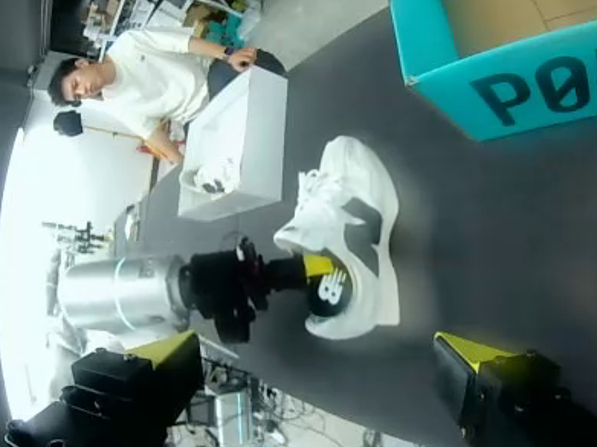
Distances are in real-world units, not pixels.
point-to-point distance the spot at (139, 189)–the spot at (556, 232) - 535.1 cm.
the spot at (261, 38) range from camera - 263.8 cm.
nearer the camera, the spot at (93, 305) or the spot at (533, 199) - The spot at (533, 199).
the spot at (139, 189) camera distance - 476.0 cm.
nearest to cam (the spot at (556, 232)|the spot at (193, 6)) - The spot at (556, 232).
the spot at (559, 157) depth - 25.7 cm.
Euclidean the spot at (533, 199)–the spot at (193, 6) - 367.6 cm.
